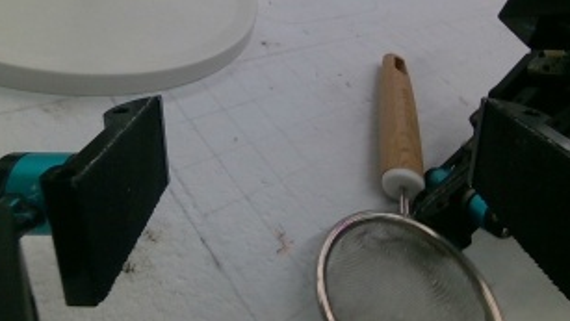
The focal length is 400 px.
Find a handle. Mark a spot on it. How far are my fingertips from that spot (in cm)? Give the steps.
Where the fingertips would meet: at (314, 128), depth ≈ 11.4 cm
Handle: at (400, 127), depth ≈ 20.8 cm
Ahead = object depth - fingertip depth = 20.8 - 11.4 = 9.4 cm
Right of the fingertips ≈ 5.2 cm
Down from the fingertips ≈ 0.5 cm
Straight-line distance = √(ahead² + right² + down²) = √(9.4² + 5.2² + 0.5²) = 10.8 cm
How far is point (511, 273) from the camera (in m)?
0.182
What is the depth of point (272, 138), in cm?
19.8
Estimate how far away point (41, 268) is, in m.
0.114
